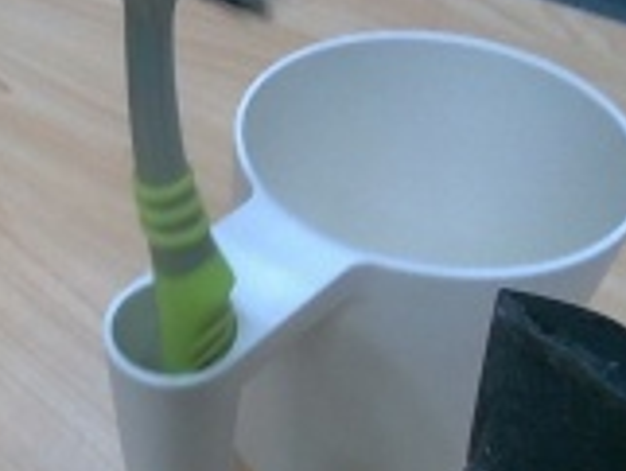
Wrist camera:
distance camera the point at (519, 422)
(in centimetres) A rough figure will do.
It's roughly 10 centimetres from the lens.

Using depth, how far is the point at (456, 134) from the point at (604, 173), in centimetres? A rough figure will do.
Roughly 4 centimetres in a straight line.

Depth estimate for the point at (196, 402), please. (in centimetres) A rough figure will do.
Its depth is about 13 centimetres.

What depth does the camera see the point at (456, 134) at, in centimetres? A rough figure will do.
The camera is 21 centimetres from the point at (456, 134).

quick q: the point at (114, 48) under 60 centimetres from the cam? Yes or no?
Yes.

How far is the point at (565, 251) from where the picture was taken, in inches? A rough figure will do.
Its depth is about 8 inches.

